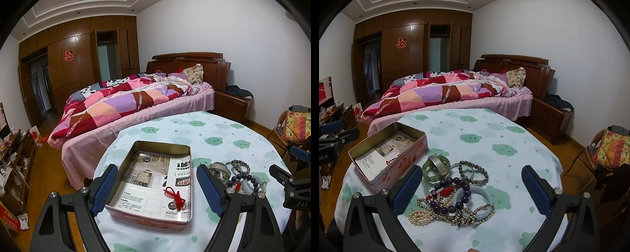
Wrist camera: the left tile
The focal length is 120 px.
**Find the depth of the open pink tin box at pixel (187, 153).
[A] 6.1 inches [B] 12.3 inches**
[B]

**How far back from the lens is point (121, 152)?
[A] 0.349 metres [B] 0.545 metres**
[A]

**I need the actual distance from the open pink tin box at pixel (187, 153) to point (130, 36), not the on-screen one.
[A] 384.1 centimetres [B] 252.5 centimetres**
[A]

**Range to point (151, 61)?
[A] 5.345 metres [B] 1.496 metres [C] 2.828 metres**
[C]

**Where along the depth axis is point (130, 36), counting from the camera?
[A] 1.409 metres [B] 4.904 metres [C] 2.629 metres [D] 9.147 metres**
[C]

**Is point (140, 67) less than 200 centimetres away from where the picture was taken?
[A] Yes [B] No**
[B]

